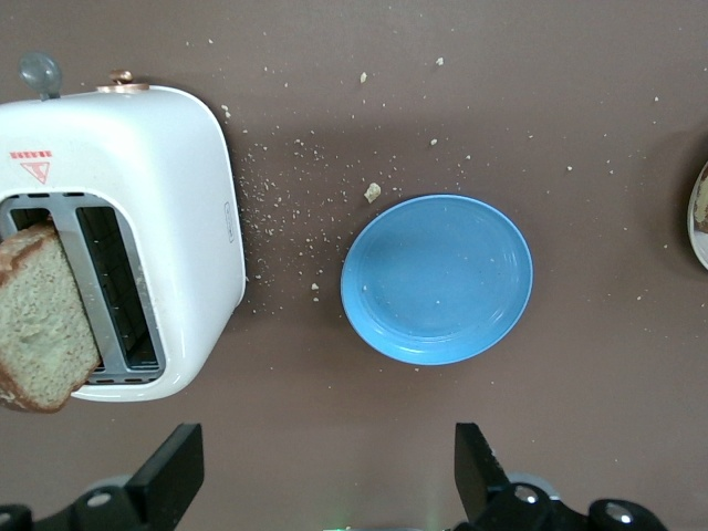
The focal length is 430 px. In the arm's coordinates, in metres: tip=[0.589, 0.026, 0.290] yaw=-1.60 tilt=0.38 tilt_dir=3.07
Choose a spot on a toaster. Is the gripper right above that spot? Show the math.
Toaster: pixel (122, 163)
Where the gripper would land: (350, 199)
Offset right in the image ≈ -0.129 m
Offset up in the image ≈ 0.075 m
Image right, in the arm's axes = (cos(yaw), sin(yaw)) = (cos(-1.60), sin(-1.60)) = (-0.029, -1.000)
Image up, in the arm's axes = (-sin(yaw), cos(yaw)) = (1.000, -0.029)
Move = offset right × image right + offset up × image up = -0.129 × (-0.029, -1.000) + 0.075 × (1.000, -0.029) = (0.079, 0.127) m
Target = tip + move = (0.589, 0.026) + (0.079, 0.127) = (0.668, 0.153) m
Length of the move = √(0.079² + 0.127²) = 0.150 m
Lined up (within 0.02 m)? 0.150 ≥ 0.02, so no
